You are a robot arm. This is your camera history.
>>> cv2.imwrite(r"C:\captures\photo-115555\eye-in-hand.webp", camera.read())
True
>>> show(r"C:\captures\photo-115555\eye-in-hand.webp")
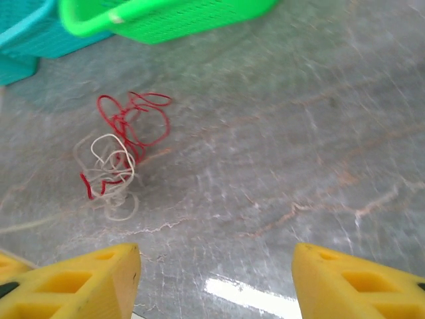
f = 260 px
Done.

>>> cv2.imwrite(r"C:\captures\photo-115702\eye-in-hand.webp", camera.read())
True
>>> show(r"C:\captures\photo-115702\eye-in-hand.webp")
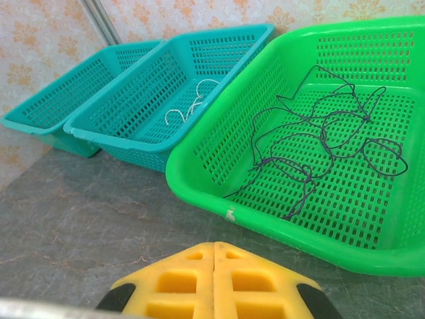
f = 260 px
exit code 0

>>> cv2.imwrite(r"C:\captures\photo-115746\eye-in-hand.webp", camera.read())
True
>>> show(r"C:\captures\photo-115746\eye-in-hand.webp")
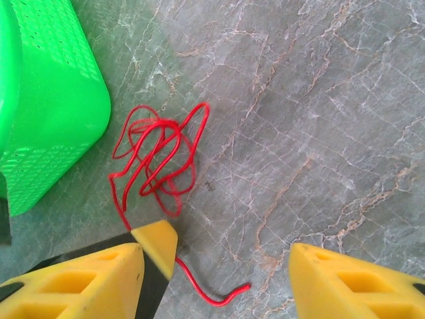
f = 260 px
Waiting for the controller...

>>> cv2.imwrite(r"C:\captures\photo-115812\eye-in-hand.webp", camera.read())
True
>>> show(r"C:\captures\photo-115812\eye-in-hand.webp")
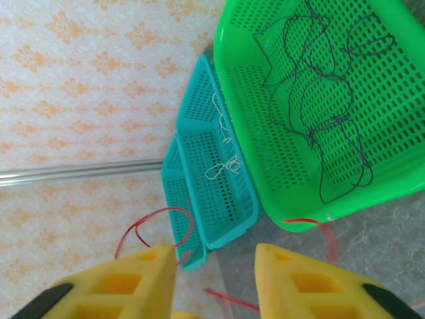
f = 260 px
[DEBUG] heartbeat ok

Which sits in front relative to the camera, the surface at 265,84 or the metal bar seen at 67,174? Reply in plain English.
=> The surface at 265,84 is in front.
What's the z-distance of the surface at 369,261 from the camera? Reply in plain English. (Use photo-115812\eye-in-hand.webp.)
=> 0.340 m, roughly.
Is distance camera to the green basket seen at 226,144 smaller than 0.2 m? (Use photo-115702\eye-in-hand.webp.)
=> no
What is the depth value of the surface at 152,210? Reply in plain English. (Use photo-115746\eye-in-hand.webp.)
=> 0.205 m from the camera.
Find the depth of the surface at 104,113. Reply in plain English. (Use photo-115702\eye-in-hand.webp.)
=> Looks like 0.485 m.
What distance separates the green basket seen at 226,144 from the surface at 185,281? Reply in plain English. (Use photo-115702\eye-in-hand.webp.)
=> Approximately 0.288 m.
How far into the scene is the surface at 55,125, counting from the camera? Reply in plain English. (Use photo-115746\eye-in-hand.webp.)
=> That's 0.178 m.
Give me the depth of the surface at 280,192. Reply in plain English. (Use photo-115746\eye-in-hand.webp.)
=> 0.154 m, roughly.
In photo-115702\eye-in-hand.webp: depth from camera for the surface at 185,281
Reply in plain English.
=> Close to 0.072 m.
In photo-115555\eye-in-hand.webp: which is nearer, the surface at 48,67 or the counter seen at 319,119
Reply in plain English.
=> The counter seen at 319,119 is nearer the lens.
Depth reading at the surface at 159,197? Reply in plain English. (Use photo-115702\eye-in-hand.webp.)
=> Around 0.397 m.
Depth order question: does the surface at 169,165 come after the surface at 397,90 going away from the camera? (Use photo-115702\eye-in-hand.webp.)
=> no
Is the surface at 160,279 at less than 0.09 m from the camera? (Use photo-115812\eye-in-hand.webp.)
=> yes
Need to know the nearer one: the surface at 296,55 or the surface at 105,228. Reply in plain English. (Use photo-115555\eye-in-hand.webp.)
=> The surface at 296,55 is nearer.
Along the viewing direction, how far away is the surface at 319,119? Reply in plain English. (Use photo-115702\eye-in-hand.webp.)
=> Its depth is about 0.399 m.
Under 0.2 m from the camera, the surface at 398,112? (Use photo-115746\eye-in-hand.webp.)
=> yes
